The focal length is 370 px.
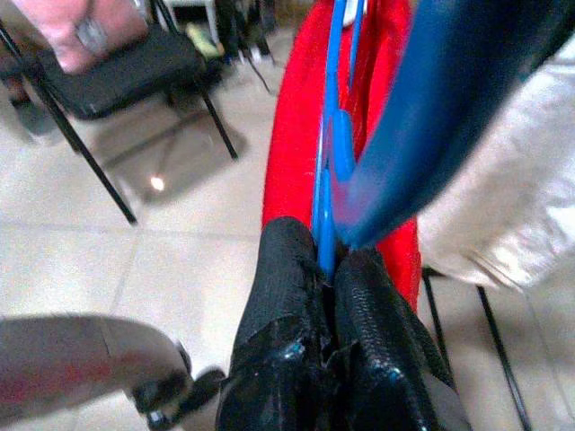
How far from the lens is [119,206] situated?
3.457 feet

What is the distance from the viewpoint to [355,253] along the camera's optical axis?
0.078m

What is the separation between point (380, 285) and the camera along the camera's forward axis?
6.9cm

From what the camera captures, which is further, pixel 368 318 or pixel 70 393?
pixel 70 393

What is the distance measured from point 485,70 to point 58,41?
1030 mm

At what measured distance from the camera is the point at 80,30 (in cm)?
83.5

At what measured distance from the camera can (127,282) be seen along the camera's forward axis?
95.9cm

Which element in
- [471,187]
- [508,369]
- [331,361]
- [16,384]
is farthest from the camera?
[508,369]

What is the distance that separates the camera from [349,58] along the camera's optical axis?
13.0 cm

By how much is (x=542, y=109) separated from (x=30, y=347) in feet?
1.808

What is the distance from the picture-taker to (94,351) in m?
0.365

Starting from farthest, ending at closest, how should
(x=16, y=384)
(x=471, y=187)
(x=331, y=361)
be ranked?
(x=471, y=187), (x=16, y=384), (x=331, y=361)

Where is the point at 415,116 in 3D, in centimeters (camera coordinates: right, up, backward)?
(1.9, 1.4, -5.3)

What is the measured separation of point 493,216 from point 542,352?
1.817 feet

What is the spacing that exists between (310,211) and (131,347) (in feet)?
1.267

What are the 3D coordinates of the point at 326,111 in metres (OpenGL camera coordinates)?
(0.012, 0.031, -0.111)

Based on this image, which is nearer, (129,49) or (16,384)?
(16,384)

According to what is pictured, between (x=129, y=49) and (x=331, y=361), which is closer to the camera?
(x=331, y=361)

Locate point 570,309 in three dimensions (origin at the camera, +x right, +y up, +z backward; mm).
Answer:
(698, -236, -889)

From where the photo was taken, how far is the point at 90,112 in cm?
80.2

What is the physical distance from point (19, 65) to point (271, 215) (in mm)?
1035

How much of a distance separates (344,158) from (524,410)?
0.938 meters

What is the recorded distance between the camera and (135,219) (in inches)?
42.68
